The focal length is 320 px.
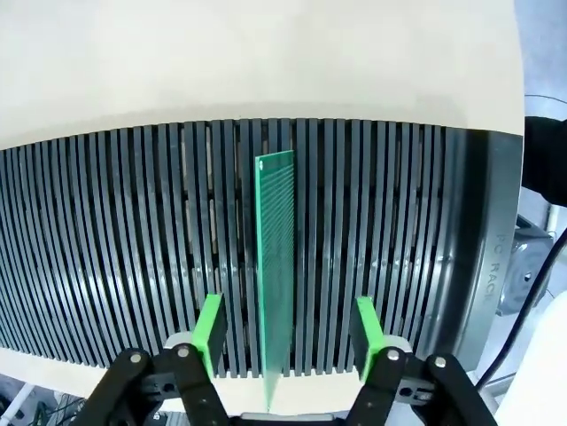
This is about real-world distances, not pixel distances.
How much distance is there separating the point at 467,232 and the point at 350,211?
82 millimetres

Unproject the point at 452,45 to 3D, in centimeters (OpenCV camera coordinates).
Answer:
(12.2, -12.6, 18.0)

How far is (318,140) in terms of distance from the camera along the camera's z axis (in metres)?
0.176

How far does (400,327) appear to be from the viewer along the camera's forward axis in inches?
8.37

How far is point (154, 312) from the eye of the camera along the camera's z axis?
0.661 feet

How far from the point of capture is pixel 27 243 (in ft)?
0.583

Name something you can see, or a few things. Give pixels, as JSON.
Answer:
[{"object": "BCB", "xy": [276, 267]}]

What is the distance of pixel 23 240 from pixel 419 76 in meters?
0.307

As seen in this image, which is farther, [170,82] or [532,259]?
[532,259]

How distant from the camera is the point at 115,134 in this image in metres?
0.165

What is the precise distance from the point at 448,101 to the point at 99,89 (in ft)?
0.791

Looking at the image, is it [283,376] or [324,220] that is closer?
[324,220]

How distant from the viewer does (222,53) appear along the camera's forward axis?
17.7cm

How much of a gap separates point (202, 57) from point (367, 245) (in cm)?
15.8

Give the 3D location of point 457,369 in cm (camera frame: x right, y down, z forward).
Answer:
(5.9, 5.0, 8.7)

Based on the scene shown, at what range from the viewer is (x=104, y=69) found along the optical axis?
173 millimetres

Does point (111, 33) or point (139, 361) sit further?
point (111, 33)

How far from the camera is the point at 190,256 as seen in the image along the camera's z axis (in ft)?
0.634
